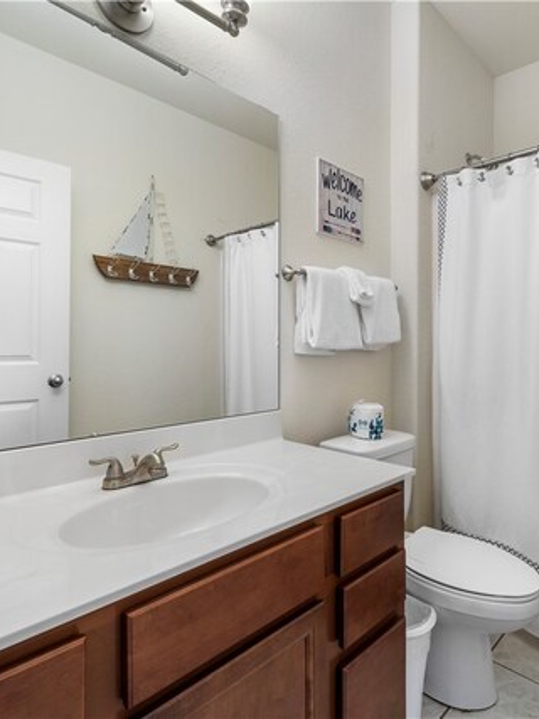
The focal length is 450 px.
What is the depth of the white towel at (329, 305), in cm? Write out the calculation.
Opposite edges: (329, 268), (329, 354)
Actual size: about 28.6 cm
Apparent size = 354 - 268 = 86 px
Distance from the camera = focal length * actual size / apparent size = 450 * 28.6 / 86 = 149.7 cm
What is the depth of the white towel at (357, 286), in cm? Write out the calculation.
Opposite edges: (349, 267), (367, 306)
Actual size: about 15.3 cm
Apparent size = sqrt((367 - 349)^2 + (306 - 267)^2) = 43 px
Distance from the camera = focal length * actual size / apparent size = 450 * 15.3 / 43 = 160.1 cm
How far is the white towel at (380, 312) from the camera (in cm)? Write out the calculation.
Opposite edges: (374, 276), (383, 347)
Actual size: about 27.1 cm
Apparent size = sqrt((383 - 374)^2 + (347 - 276)^2) = 72 px
Distance from the camera = focal length * actual size / apparent size = 450 * 27.1 / 72 = 169.4 cm
